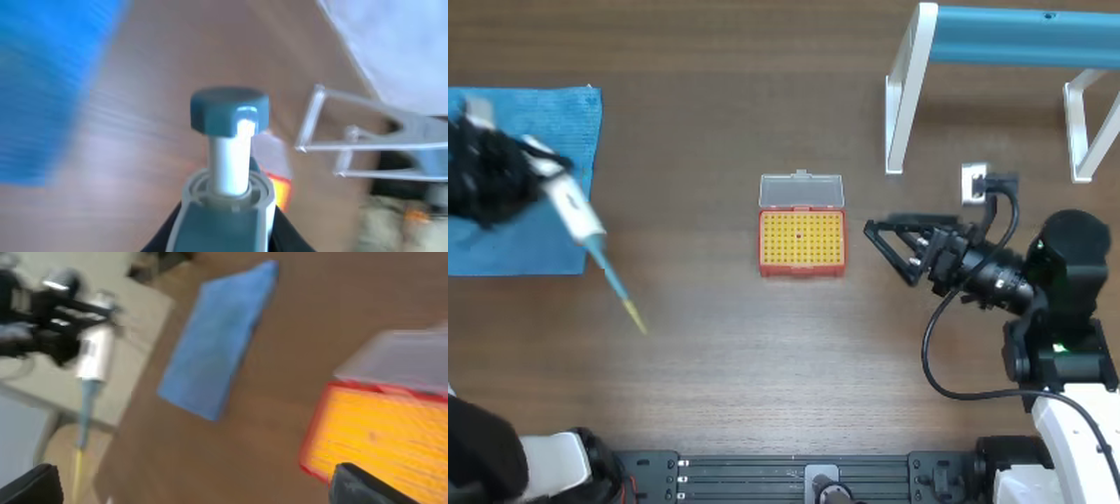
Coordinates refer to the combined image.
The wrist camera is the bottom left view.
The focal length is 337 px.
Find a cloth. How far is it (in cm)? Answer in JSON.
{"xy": [217, 341], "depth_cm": 66.7}
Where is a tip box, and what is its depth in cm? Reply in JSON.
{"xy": [407, 450], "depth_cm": 23.3}
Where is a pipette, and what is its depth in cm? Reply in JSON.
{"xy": [95, 357], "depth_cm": 43.9}
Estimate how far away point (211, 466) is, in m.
0.515
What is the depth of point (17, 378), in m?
1.561
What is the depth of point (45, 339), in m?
0.431
